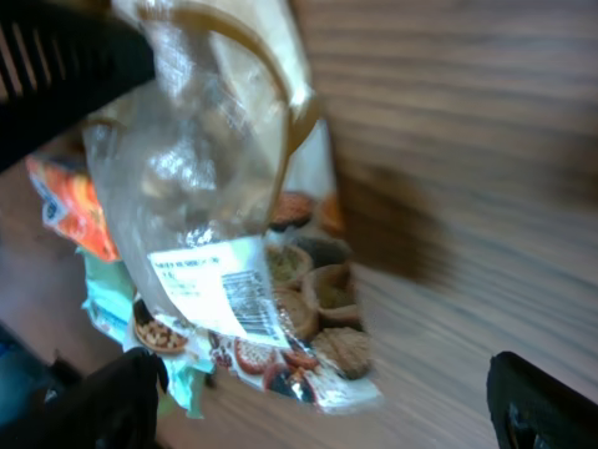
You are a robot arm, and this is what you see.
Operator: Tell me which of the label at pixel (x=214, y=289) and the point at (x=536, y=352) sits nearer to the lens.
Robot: the point at (x=536, y=352)
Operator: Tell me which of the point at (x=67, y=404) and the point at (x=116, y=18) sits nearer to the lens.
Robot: the point at (x=67, y=404)
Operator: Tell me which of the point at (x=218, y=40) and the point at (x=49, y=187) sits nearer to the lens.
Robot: the point at (x=218, y=40)
